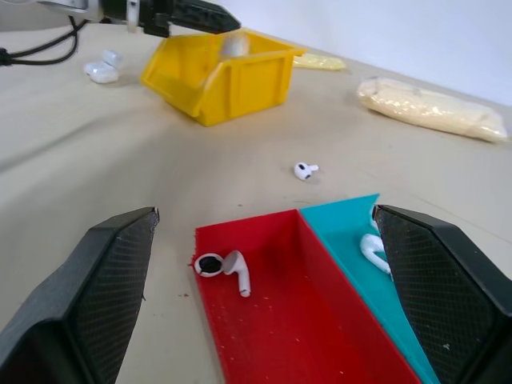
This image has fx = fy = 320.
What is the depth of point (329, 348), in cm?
18.6
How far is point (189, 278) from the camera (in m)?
0.23
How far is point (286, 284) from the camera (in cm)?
22.2
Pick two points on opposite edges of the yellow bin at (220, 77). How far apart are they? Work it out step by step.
Actual span ≈ 19.8 cm
Edges: (144, 84), (290, 72)
Span in pixels = √((290 − 144)² + (84 − 72)²) = 146 px
